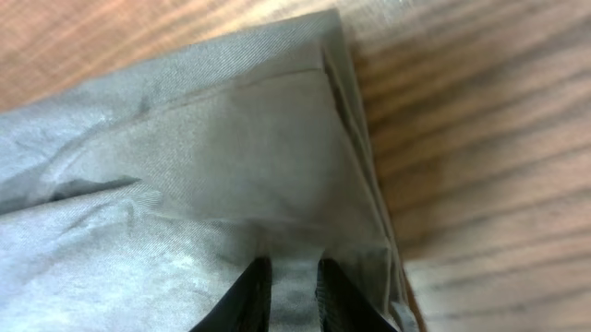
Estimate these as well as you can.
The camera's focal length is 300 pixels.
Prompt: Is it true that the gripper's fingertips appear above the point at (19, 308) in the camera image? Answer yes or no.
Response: Yes.

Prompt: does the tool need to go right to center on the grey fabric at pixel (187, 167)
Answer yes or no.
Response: no

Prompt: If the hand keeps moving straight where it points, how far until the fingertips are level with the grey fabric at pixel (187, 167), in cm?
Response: Approx. 1.3 cm.

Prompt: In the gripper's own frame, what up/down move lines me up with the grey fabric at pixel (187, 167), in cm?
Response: Up 3.1 cm.

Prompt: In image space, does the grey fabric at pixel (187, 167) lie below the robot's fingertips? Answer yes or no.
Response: No.

